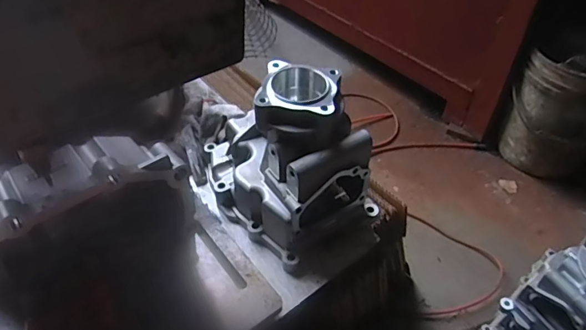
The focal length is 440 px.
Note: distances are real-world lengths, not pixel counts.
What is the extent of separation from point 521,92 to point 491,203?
0.343 m

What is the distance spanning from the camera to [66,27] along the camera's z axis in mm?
220

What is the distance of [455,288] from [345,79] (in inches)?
38.27

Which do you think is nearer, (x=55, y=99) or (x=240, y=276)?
(x=55, y=99)

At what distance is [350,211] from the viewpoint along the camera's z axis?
2.031 ft

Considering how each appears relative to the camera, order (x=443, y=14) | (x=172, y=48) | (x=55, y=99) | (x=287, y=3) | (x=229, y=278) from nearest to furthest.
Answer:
1. (x=55, y=99)
2. (x=172, y=48)
3. (x=229, y=278)
4. (x=443, y=14)
5. (x=287, y=3)

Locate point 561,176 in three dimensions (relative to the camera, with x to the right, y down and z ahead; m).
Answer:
(0.835, 0.037, 1.382)

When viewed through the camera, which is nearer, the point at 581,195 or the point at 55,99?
the point at 55,99

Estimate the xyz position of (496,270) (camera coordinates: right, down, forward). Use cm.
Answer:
(53.9, 27.9, 118.0)

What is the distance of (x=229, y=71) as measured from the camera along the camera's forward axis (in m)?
0.960

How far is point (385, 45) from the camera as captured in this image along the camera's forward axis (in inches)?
66.22

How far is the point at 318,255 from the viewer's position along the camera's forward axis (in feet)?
1.909

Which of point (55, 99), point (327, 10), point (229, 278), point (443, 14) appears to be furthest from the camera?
point (327, 10)

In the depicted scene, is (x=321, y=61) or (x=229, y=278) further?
(x=321, y=61)

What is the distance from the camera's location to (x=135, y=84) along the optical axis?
269 millimetres

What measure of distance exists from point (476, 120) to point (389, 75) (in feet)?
1.293

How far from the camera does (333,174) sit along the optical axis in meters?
0.527

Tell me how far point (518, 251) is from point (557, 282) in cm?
54.2

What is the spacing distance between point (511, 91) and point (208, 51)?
50.65 inches

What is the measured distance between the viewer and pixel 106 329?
0.418m

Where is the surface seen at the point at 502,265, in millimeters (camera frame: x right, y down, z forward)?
(560, 269, 1189)

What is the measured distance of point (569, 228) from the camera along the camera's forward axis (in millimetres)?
1316

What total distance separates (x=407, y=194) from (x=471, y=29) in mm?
549
